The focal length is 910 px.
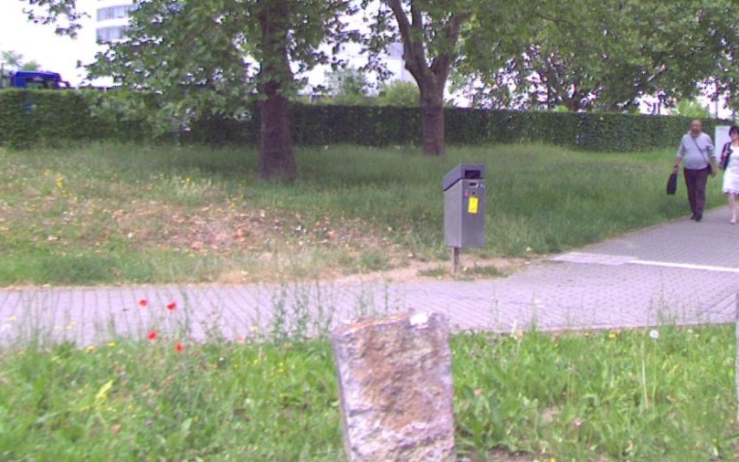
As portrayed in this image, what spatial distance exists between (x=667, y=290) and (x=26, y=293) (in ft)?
19.0

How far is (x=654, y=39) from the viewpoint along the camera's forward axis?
35976 mm

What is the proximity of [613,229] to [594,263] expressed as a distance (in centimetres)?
347

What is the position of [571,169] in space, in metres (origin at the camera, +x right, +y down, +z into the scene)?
(4.42, -1.30, 19.70)

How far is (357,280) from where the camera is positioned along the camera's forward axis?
897 centimetres

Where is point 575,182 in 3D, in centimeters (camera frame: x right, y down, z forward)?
(402, -92, 1759)

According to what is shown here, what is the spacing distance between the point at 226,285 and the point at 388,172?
10.3 meters

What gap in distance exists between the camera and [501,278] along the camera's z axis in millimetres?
9302

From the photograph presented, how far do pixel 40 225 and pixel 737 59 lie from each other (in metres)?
35.2

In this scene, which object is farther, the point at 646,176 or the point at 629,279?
the point at 646,176

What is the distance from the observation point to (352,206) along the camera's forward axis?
13.1 m

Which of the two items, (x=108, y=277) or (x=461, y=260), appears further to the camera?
(x=461, y=260)

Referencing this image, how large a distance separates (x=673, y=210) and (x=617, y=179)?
288 cm

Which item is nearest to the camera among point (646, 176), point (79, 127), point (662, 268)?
point (662, 268)

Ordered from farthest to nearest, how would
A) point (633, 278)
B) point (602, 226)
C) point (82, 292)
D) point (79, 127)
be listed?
point (79, 127) > point (602, 226) > point (633, 278) > point (82, 292)

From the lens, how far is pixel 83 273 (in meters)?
8.72

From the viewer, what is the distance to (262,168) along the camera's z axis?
19006 millimetres

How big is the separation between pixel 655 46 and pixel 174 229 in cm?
2855

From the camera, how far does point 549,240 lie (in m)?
11.9

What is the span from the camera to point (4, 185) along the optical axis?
12744 millimetres

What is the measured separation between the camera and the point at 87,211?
36.0 feet

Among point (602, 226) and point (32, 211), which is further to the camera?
point (602, 226)

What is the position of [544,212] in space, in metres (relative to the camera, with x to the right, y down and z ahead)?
(2.81, -0.30, 14.51)
